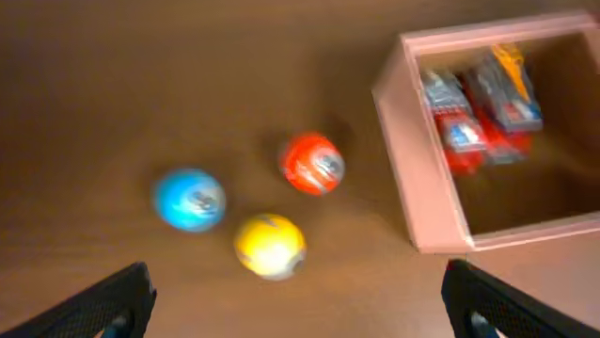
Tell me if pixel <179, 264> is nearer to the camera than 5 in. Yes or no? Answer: No.
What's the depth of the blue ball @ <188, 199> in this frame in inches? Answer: Looking through the camera, the blue ball @ <188, 199> is about 11.1 in away.
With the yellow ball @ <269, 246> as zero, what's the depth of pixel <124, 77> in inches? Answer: In this image, pixel <124, 77> is behind the yellow ball @ <269, 246> by roughly 4.2 in.
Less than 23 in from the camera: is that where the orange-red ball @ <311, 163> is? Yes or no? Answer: Yes.
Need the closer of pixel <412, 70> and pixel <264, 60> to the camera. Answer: Comparing pixel <412, 70> with pixel <264, 60>, the nearer to the camera is pixel <412, 70>.
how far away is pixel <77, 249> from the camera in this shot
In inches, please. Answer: Pixel <77, 249> lies at roughly 12.6 in from the camera.
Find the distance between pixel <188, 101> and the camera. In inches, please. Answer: Relative to the camera, pixel <188, 101> sits at a depth of 14.7 in.
